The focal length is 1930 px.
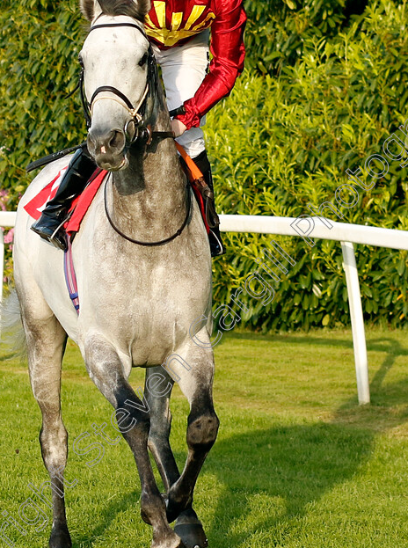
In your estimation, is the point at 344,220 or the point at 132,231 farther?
the point at 344,220

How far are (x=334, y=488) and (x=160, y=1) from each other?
3125 mm

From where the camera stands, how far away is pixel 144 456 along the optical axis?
748 centimetres

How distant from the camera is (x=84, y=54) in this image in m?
7.20

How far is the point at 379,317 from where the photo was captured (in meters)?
18.5

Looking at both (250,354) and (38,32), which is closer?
(250,354)

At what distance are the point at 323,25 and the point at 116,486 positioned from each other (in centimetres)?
888

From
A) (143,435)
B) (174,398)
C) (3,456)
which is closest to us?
(143,435)

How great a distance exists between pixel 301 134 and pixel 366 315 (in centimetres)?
208

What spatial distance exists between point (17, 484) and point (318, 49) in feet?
28.7

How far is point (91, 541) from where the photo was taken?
9.14 m

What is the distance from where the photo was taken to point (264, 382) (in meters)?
15.6

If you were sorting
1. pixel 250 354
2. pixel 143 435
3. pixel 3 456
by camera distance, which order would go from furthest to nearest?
1. pixel 250 354
2. pixel 3 456
3. pixel 143 435

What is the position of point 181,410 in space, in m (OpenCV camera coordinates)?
(-0.16, 0.97, 13.83)

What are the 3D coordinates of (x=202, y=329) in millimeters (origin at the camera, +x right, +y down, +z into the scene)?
(-5, 229, 8005)

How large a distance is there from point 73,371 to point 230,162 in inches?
110

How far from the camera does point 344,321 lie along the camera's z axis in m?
19.0

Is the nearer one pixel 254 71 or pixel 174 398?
pixel 174 398

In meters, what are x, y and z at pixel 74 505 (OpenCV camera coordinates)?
(-0.67, 1.19, 10.00)

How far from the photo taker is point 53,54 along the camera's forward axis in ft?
72.0

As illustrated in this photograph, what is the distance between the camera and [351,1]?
19.2 m

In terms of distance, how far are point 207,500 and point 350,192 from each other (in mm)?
7753

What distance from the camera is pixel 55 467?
383 inches
